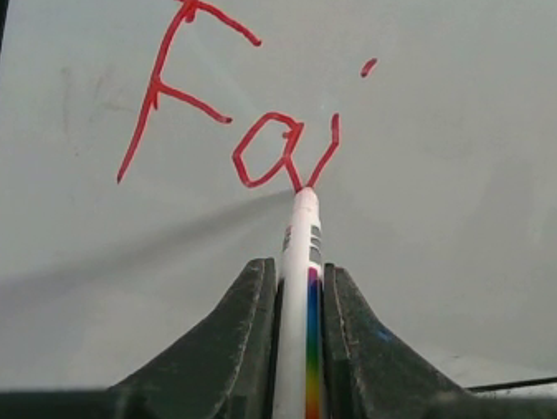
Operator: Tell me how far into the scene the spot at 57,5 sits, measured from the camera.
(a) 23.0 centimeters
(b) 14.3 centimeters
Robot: b
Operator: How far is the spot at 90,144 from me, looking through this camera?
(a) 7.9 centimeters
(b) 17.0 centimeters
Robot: b
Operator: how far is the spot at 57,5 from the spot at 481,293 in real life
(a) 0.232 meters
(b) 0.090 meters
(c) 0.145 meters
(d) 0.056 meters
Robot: a
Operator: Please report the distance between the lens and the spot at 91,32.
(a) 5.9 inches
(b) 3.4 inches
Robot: a
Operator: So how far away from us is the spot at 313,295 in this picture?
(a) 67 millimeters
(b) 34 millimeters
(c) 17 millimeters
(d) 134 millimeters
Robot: d
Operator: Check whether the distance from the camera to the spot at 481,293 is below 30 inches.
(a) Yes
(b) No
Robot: a
